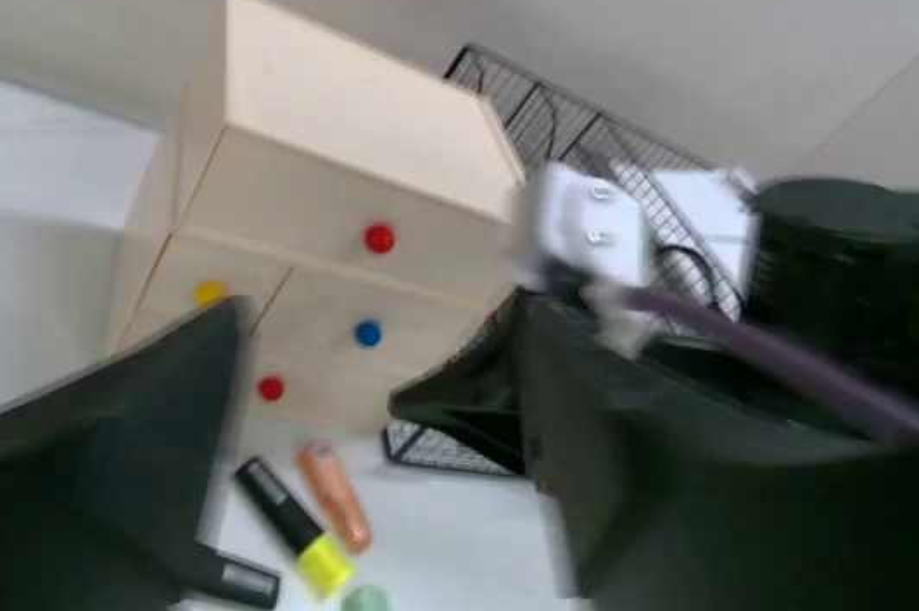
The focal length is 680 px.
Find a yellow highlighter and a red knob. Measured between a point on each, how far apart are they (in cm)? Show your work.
Yellow highlighter: pixel (325, 566), depth: about 44.5 cm
Red knob: pixel (379, 235), depth: about 40.5 cm
Difference in the image plane: about 22.3 cm
Depth difference = 44.5 - 40.5 = 4.0 cm
Distance = sqrt(difference in the image plane^2 + depth difference^2) = sqrt(22.3^2 + 4.0^2) = 22.7 cm
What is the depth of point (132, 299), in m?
0.431
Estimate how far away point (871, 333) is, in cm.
22.5
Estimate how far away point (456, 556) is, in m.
0.522
